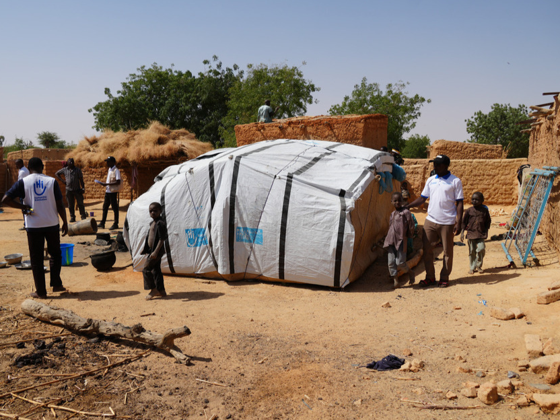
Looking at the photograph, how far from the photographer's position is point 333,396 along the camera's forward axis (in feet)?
10.3

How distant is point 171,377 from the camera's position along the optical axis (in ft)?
11.1

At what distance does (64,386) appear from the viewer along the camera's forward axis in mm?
3142

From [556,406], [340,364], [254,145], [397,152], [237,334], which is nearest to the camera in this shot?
[556,406]

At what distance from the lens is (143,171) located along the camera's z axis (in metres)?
13.2

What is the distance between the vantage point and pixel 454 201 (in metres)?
5.55

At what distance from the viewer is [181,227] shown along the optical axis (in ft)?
20.8

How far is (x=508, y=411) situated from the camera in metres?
2.88

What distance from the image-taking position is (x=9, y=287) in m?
5.61

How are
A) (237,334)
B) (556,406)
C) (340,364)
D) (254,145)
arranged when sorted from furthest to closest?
(254,145), (237,334), (340,364), (556,406)

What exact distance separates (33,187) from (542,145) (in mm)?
8330

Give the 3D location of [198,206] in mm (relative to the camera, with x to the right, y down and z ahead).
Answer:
(-1203, -46, 6324)

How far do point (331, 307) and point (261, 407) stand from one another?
89.3 inches

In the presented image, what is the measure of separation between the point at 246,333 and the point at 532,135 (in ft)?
28.1

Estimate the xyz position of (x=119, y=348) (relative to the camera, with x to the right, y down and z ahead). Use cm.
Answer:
(-143, 123, 380)

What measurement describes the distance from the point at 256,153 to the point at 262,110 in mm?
5184

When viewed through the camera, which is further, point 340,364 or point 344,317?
point 344,317

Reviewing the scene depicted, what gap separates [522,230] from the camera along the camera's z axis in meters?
7.18

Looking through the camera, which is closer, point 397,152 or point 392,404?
point 392,404

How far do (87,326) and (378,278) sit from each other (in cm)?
391

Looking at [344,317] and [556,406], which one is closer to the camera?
[556,406]

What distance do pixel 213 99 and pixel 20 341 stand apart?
25.2 m

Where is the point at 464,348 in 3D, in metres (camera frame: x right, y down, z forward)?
(1.55, 1.17, 3.80)
